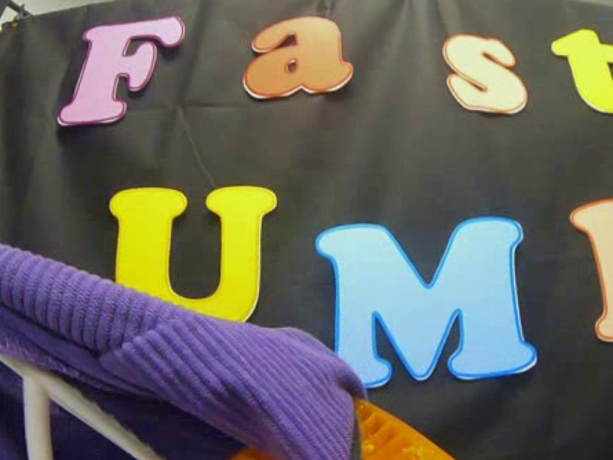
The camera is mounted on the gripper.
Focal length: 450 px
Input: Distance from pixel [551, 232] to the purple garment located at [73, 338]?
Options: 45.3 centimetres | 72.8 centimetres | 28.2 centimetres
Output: 72.8 centimetres
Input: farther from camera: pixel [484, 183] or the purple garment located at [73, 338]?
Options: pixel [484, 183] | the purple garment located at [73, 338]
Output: pixel [484, 183]
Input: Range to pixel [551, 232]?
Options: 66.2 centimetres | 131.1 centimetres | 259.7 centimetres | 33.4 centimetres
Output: 66.2 centimetres
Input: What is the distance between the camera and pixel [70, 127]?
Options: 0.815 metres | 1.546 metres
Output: 0.815 metres
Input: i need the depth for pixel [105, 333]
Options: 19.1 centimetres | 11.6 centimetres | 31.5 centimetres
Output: 11.6 centimetres
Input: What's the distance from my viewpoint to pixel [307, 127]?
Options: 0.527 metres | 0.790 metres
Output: 0.790 metres
